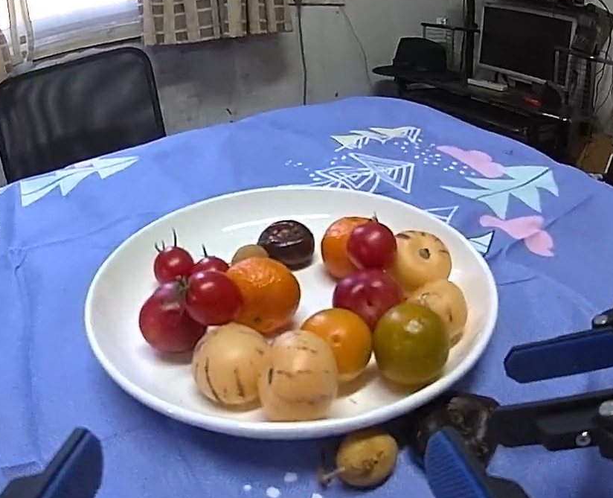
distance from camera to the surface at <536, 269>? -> The distance between the lens and the surface at <536, 269> is 33.4 centimetres.
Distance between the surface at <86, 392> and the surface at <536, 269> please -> The segment joining the surface at <86, 392> and the surface at <536, 269> has a length of 33.5 centimetres.
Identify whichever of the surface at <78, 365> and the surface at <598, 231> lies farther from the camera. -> In this photo, of the surface at <78, 365> and the surface at <598, 231>, the more distant one is the surface at <598, 231>.
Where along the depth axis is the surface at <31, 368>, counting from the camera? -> Looking through the camera, the surface at <31, 368> is about 24.2 centimetres away.
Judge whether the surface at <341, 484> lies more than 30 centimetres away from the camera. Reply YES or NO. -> NO
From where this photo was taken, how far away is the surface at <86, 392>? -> The image puts the surface at <86, 392> at a depth of 23.1 centimetres.
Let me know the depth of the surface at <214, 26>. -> The camera sees the surface at <214, 26> at a depth of 117.5 centimetres.
